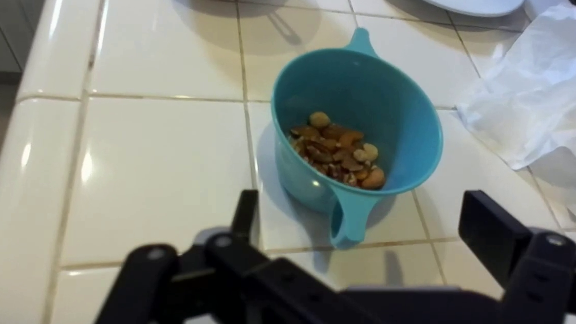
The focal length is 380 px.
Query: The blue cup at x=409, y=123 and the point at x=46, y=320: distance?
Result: approximately 21.4 centimetres
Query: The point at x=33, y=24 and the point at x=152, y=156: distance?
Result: approximately 110.7 centimetres
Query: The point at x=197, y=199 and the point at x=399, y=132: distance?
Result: approximately 13.0 centimetres
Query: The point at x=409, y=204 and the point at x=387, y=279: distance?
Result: approximately 5.7 centimetres
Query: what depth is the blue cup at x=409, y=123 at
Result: approximately 22.7 centimetres
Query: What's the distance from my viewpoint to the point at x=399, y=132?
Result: approximately 23.4 centimetres
